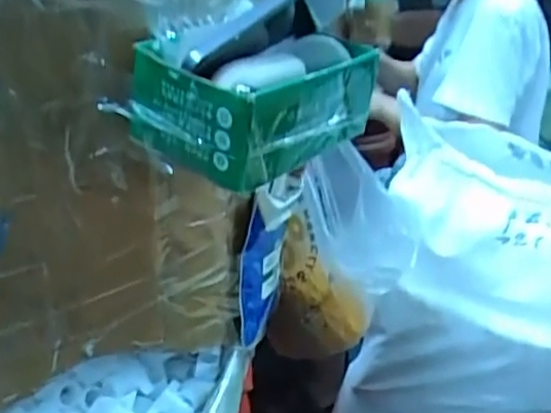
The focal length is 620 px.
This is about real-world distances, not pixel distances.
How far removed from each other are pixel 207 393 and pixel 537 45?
27.82 inches

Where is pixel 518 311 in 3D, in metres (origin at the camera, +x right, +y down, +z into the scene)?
(0.305, 0.132, 0.789)

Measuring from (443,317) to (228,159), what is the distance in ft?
1.918

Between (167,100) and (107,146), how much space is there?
6.2 cm

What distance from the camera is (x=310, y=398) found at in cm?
132.6

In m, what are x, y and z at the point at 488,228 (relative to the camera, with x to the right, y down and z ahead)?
(0.284, 0.029, 0.837)

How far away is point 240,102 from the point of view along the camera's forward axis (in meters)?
0.325

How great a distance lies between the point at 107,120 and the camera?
0.387 m

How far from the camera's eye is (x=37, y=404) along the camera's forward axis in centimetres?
45.2

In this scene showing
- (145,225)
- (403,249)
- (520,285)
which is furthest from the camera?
(520,285)

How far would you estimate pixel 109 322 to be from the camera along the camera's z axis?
1.429 feet

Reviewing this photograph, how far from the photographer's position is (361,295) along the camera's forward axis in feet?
2.062

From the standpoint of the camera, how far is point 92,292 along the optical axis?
1.366 ft

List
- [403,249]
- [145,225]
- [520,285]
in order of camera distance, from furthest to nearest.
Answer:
1. [520,285]
2. [403,249]
3. [145,225]

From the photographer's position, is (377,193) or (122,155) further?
(377,193)

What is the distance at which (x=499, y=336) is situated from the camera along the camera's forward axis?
2.645 feet

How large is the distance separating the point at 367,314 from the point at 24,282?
368mm

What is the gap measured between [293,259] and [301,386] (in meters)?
0.733

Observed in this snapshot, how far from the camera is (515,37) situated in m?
0.912

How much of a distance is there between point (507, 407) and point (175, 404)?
20.99 inches

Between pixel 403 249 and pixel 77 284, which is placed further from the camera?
pixel 403 249

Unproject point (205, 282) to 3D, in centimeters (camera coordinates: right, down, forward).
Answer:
(-5.5, 5.9, 48.8)

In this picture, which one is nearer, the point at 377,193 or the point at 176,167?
the point at 176,167
